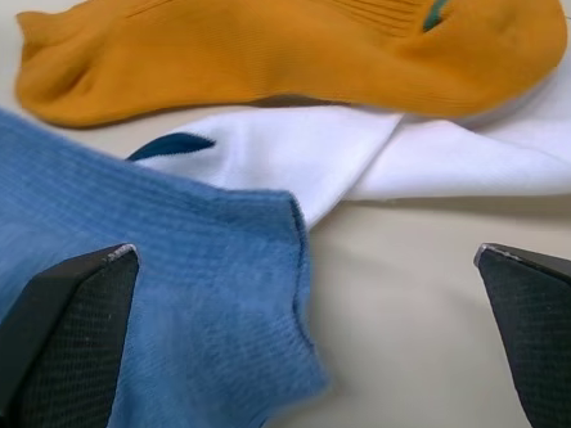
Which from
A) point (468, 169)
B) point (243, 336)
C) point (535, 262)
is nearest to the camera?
point (535, 262)

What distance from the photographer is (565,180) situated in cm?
15.0

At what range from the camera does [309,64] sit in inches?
7.22

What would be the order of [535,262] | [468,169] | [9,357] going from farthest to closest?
[468,169], [535,262], [9,357]

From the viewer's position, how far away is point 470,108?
0.555 ft

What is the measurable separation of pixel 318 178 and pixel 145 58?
0.307 ft

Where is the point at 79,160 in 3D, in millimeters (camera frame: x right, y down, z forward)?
(-68, -18, 165)

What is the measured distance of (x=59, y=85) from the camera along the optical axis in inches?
8.09

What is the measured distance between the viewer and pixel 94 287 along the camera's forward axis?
78 mm

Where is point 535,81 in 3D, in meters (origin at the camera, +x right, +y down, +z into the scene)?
(0.082, -0.043, 0.167)

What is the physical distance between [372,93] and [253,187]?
0.171 feet

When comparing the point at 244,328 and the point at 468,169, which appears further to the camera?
the point at 468,169

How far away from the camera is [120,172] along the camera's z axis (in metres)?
0.157

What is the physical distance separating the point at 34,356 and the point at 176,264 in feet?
0.275

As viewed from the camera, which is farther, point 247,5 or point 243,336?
point 247,5

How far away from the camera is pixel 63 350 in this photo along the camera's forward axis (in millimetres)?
66

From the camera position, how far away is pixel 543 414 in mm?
82

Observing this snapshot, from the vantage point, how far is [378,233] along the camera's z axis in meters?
0.171

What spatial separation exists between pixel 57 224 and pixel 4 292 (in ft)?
0.087

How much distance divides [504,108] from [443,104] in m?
0.031

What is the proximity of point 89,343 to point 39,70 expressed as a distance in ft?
0.559

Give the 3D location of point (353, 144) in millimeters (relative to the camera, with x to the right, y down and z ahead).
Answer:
(23, -24, 173)

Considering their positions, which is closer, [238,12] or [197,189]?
[197,189]
